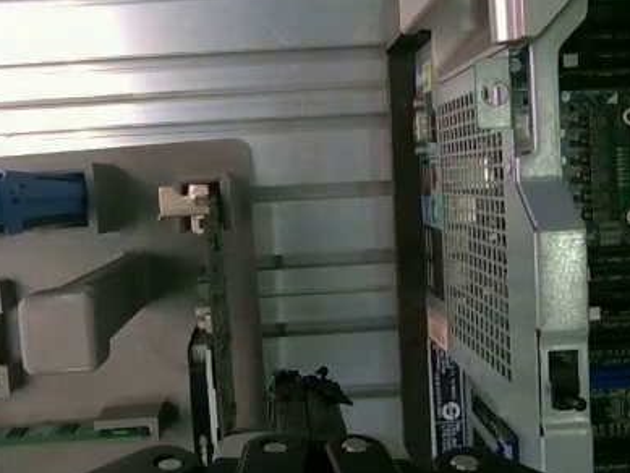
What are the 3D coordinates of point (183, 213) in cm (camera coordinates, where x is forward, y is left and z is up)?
(24.5, 5.1, 0.9)

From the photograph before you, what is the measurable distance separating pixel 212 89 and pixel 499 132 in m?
0.185

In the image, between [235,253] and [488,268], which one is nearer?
[488,268]

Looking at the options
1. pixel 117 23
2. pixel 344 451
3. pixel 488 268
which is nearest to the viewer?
pixel 344 451

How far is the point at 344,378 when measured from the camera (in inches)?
15.01

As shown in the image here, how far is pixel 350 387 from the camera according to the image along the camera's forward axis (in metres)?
0.382

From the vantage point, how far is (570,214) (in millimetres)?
214

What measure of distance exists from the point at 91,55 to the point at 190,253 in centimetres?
12.8

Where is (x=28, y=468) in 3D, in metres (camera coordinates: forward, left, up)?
(0.367, 0.167, -0.136)

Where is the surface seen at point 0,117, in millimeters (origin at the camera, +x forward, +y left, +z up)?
(358, 184, 69)

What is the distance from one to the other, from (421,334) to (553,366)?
153mm

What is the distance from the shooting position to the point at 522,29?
0.208 meters

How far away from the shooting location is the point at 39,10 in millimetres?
353

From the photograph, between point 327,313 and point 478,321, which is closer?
point 478,321

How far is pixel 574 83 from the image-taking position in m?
0.355

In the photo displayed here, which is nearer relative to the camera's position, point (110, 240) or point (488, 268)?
point (488, 268)

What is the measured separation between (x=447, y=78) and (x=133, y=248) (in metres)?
0.196

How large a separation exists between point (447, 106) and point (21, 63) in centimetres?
24.3

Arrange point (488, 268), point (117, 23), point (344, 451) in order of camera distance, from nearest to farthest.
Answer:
point (344, 451), point (488, 268), point (117, 23)

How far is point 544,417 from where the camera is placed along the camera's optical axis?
0.707ft

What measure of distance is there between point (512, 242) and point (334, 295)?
0.532 ft

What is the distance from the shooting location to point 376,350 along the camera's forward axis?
0.381 meters

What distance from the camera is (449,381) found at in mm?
369
